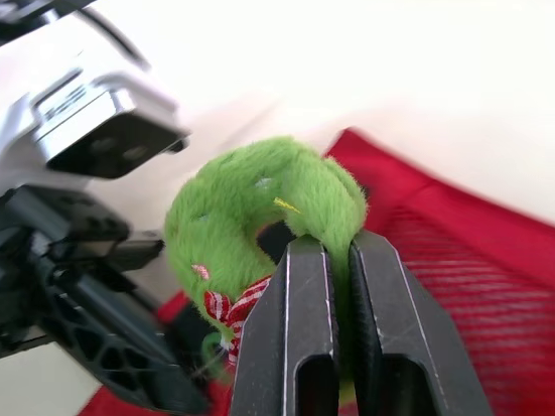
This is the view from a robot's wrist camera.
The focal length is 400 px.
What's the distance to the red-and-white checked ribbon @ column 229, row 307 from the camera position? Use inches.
It's roughly 4.1 inches from the lens.
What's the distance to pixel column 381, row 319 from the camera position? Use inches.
It's roughly 2.4 inches from the lens.
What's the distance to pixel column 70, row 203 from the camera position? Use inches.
It's roughly 5.9 inches from the lens.
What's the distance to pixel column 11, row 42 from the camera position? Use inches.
It's roughly 18.3 inches from the lens.
